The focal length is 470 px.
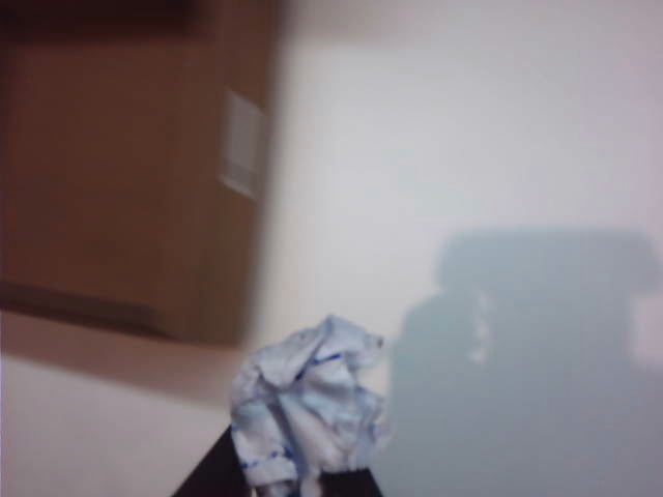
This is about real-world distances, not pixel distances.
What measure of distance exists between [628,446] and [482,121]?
15.2cm

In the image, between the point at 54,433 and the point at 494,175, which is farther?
the point at 54,433

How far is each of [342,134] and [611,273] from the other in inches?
5.63

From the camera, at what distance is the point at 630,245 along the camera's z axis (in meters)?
0.199

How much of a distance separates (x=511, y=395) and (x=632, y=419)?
1.78 inches

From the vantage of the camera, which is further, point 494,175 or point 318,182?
point 318,182

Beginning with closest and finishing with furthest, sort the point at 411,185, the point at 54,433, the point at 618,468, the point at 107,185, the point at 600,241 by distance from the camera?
1. the point at 618,468
2. the point at 600,241
3. the point at 411,185
4. the point at 54,433
5. the point at 107,185

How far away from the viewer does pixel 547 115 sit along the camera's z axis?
0.221m

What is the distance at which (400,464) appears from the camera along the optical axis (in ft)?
0.676

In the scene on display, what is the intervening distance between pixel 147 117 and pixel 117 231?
0.073 metres

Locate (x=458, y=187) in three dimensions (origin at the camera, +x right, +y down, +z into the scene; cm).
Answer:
(5.8, -2.8, 22.6)

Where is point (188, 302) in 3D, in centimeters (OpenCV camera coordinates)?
(-6.0, 2.2, 19.0)

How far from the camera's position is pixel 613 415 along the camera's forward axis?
0.615 ft

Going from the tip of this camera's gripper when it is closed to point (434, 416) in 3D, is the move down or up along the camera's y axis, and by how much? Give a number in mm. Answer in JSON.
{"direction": "down", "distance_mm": 37}

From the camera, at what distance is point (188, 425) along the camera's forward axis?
239 mm

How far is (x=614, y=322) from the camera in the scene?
19.5cm

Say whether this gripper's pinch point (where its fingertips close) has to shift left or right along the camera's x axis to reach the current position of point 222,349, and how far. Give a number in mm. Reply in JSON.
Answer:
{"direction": "left", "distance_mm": 50}

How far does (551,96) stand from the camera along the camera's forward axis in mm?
222

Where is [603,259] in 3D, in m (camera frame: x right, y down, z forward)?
(0.113, 0.005, 0.201)

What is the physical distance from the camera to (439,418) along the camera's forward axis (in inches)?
8.10

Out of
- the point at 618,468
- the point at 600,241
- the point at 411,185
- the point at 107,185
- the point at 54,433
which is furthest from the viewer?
the point at 107,185

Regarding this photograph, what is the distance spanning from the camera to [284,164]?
257 millimetres

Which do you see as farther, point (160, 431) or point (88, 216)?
point (88, 216)

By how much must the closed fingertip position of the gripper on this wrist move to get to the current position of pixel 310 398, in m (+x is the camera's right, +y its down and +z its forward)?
(0.004, -0.009, -0.009)

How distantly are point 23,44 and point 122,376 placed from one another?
24.1 cm

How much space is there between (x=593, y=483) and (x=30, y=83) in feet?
1.289

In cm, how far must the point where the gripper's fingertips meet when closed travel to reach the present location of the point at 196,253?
11.6
